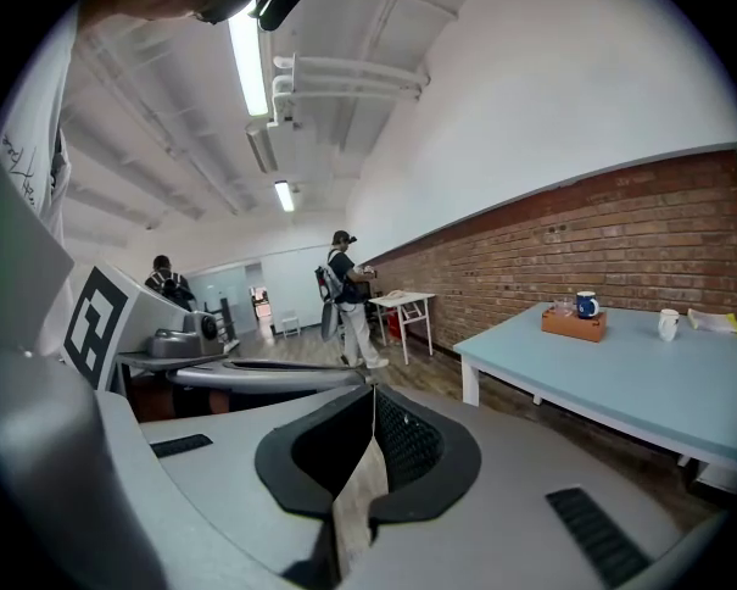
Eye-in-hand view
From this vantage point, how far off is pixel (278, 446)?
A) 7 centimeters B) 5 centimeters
B
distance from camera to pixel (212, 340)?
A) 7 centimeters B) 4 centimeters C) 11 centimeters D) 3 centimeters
C
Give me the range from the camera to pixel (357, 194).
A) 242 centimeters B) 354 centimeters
B
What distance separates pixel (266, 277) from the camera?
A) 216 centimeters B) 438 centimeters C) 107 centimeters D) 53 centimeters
B
